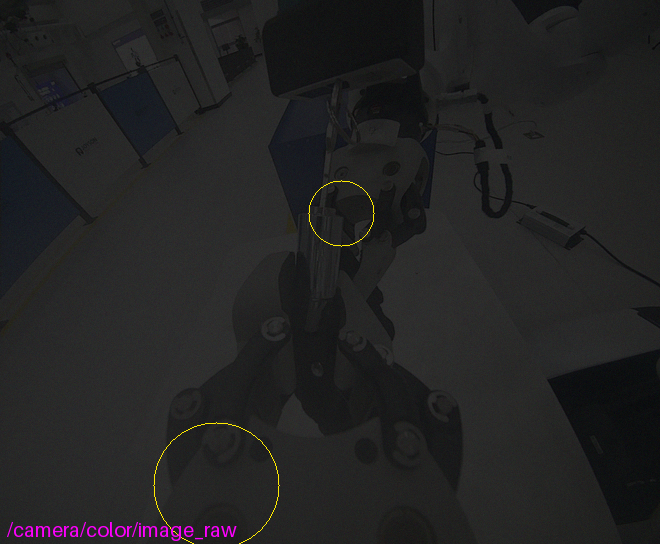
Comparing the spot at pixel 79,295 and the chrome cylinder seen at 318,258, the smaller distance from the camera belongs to the chrome cylinder seen at 318,258.
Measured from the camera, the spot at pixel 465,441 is 311 mm away.
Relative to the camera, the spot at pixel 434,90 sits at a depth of 180 mm.
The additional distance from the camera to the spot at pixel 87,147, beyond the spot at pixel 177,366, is 2373 mm.
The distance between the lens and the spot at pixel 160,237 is 2110 mm.
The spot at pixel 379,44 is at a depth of 85 mm.
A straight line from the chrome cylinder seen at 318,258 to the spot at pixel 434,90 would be 176 mm long.
